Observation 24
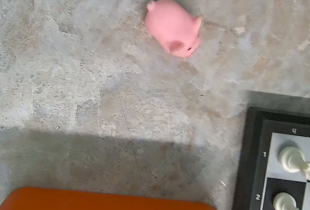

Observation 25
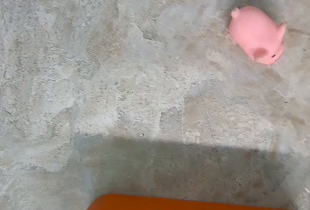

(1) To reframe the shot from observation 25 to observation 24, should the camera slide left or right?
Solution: right
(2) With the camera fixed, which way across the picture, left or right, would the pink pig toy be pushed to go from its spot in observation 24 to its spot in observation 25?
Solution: right
